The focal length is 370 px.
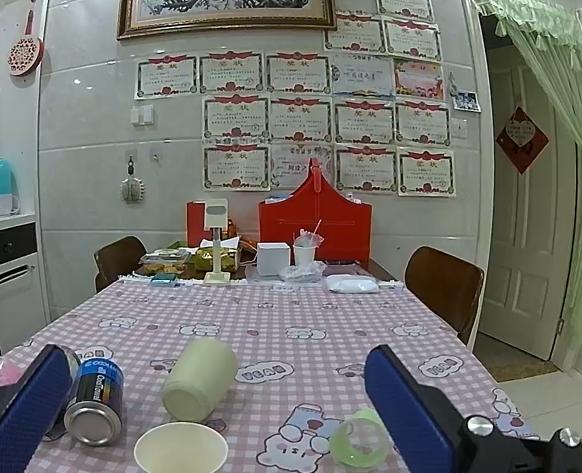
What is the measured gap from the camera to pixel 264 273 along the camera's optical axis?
1145mm

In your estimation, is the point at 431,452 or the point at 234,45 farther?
the point at 234,45

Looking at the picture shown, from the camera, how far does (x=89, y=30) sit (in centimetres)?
137.7

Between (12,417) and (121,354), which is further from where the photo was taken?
(121,354)

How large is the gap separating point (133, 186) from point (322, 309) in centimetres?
106.6

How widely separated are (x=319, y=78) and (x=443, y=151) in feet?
2.06

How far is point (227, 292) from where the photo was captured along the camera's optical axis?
3.068 ft

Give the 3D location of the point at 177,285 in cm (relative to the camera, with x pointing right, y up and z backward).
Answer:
(-31.1, -13.6, -98.0)

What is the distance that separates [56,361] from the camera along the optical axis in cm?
8.8

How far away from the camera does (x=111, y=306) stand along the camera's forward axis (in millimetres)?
776

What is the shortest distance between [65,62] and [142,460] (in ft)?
5.95

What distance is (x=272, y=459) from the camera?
0.35 meters

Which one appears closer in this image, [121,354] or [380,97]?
[121,354]

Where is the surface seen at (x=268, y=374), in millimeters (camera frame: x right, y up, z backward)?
(-28, -210, -540)

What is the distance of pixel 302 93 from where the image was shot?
1.47 m

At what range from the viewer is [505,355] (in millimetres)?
2039

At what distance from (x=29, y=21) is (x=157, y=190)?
1198 millimetres

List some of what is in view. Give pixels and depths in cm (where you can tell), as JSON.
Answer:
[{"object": "pale green cylinder", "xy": [201, 380], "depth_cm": 39.7}, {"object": "pink checked tablecloth", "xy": [307, 333], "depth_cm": 70.4}, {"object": "blue can", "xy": [96, 401], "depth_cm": 32.0}, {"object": "small clear green cup", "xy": [361, 437]}]
